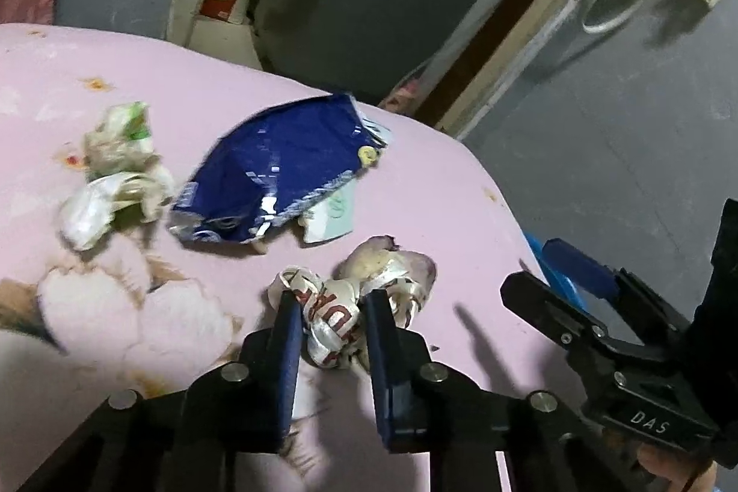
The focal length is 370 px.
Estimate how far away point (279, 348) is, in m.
0.085
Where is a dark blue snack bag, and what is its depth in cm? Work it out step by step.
Position in the image: (274, 181)
Edge pixels: (240, 123), (301, 214)
Size in the image = √((301 - 240)² + (214 - 123)²) = 110 px
Physical size ≈ 4.4 cm
Depth = focal length · physical size / size in the image = 370 · 4.4 / 110 = 14.8 cm
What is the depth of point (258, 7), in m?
1.305
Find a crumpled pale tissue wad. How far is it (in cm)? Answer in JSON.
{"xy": [112, 181], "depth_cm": 10.7}
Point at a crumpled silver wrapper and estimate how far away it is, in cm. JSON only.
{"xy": [334, 314], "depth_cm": 11.2}
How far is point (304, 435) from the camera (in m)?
0.097
